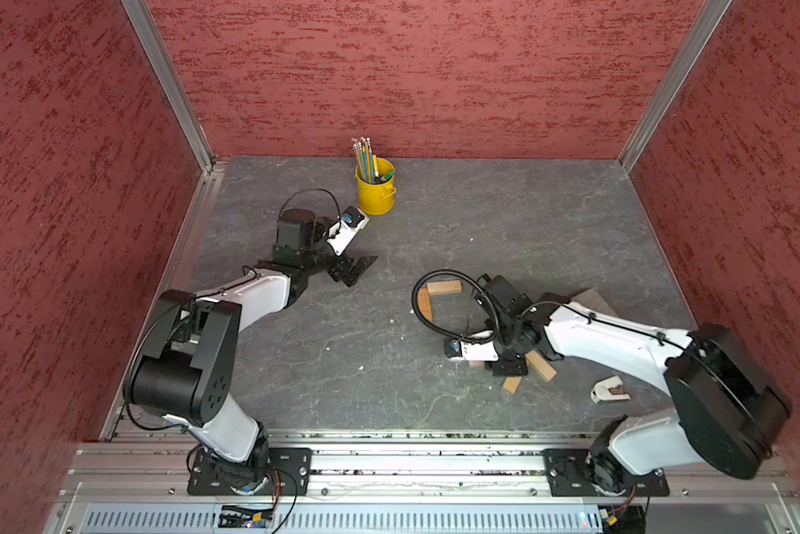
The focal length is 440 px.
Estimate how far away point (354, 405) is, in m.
0.829
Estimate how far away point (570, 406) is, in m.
0.833
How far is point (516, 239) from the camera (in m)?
1.073
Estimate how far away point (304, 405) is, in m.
0.828
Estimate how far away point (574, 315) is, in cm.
60.5
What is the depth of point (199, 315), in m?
0.517
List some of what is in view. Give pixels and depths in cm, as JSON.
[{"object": "small white plastic clip", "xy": [610, 389], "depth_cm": 83.2}, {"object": "yellow metal pencil bucket", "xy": [376, 200], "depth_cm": 107.7}, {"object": "bundle of coloured pencils", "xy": [367, 161], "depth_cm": 104.4}]
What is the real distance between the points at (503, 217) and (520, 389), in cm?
42.3
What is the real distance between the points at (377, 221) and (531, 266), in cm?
38.8
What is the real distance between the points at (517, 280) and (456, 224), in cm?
19.9
